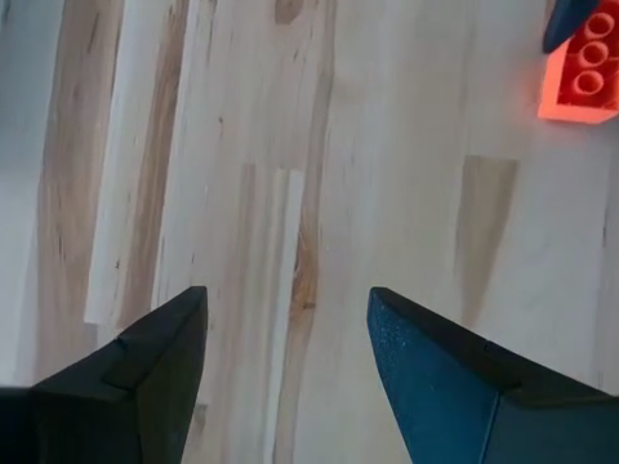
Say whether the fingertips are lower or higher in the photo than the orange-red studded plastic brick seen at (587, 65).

In the photo, the fingertips appear lower than the orange-red studded plastic brick seen at (587, 65).

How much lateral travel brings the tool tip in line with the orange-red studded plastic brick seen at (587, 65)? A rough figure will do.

It comes to 7 in right.

